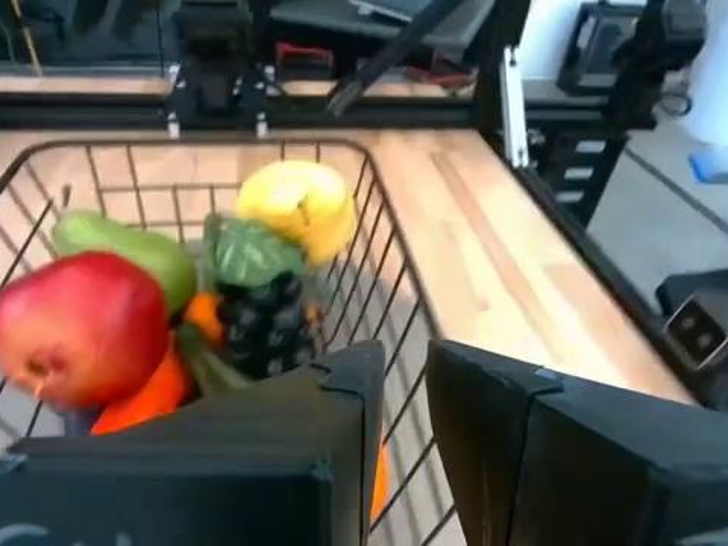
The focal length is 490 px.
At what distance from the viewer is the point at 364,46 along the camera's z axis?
2.828 feet

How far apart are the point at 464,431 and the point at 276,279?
0.683ft

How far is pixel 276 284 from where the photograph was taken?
275 millimetres

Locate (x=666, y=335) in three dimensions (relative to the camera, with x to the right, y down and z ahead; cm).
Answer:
(24.0, 5.0, 38.8)

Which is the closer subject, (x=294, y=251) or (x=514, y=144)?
(x=294, y=251)

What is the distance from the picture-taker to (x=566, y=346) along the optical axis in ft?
1.279

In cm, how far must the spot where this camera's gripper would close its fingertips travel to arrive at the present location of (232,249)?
18.9

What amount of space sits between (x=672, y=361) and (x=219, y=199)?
17.45 inches

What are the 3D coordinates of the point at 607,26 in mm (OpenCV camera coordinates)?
(1556, -1577, 3133)

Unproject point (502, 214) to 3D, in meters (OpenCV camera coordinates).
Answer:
(0.152, -0.064, 0.540)

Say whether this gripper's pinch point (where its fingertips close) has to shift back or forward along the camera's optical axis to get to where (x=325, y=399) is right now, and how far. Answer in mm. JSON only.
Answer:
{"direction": "back", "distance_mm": 47}

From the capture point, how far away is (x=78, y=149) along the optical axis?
573 millimetres

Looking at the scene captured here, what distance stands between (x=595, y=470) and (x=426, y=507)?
23.0 centimetres

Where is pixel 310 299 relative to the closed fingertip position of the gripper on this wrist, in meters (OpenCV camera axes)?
(-0.042, -0.004, 0.187)

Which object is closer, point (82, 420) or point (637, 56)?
point (82, 420)

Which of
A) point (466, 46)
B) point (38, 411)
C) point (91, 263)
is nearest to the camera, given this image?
point (91, 263)

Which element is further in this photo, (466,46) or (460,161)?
(466,46)

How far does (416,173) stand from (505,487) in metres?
0.552

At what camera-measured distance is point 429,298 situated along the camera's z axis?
16.52 inches

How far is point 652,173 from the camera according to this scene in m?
2.552

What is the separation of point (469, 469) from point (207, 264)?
0.237 metres

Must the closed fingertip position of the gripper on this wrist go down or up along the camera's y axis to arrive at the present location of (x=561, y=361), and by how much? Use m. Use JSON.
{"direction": "down", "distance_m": 0.048}

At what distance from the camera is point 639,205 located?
7.436 feet

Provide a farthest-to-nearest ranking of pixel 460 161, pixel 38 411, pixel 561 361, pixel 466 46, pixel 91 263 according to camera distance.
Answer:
1. pixel 466 46
2. pixel 460 161
3. pixel 561 361
4. pixel 38 411
5. pixel 91 263

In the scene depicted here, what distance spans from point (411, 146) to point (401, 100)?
4.16 inches

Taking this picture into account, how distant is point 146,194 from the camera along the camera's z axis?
0.517 m

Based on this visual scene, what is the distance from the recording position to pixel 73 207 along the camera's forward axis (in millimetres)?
487
